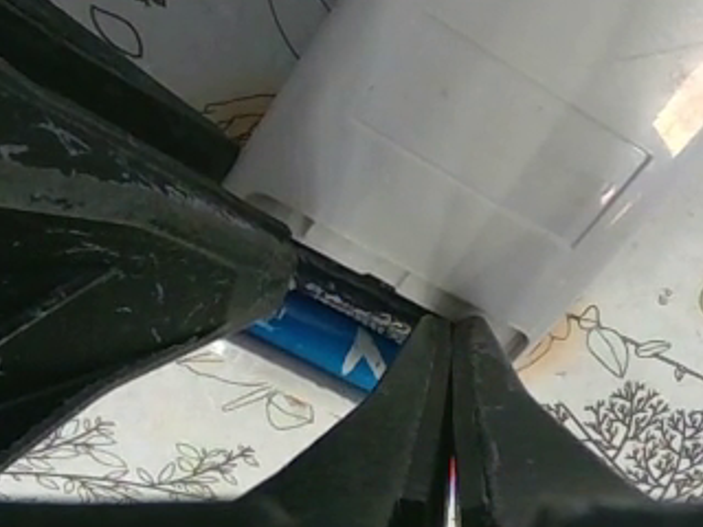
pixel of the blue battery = (326, 328)
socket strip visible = Nope.
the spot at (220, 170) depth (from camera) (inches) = 5.4
